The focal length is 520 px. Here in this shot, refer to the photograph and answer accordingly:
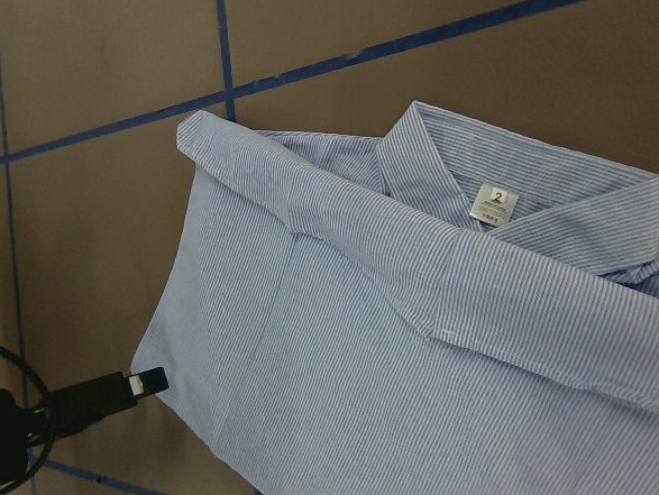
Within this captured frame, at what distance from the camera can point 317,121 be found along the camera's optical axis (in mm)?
413

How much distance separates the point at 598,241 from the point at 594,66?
10.6cm

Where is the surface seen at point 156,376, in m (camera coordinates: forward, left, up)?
(0.486, 0.160, -0.120)

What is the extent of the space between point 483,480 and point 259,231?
25.3 cm

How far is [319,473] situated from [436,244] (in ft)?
0.688

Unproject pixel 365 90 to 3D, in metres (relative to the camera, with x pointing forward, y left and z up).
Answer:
(0.388, -0.027, 0.118)

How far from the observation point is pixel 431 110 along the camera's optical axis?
1.171 ft

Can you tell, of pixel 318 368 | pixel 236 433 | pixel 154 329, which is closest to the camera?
pixel 318 368

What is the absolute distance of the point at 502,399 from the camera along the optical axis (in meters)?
0.335

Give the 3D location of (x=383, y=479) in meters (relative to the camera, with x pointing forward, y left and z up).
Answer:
(0.380, -0.039, -0.170)

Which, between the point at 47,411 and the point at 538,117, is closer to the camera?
the point at 538,117

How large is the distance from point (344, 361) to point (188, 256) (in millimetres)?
183

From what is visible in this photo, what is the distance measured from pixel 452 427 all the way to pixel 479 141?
0.635ft

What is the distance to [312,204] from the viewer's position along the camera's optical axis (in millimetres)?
383

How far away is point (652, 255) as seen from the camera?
0.937ft

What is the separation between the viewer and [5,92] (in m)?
0.655

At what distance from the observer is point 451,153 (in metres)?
0.353

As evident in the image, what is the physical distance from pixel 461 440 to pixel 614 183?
192mm

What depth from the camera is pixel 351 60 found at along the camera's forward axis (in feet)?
1.285

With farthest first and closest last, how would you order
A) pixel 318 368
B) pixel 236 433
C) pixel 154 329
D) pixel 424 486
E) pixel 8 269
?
1. pixel 8 269
2. pixel 154 329
3. pixel 236 433
4. pixel 318 368
5. pixel 424 486

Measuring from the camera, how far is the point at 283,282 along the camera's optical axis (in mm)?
431

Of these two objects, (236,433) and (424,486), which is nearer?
(424,486)

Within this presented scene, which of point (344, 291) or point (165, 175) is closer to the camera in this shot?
point (344, 291)
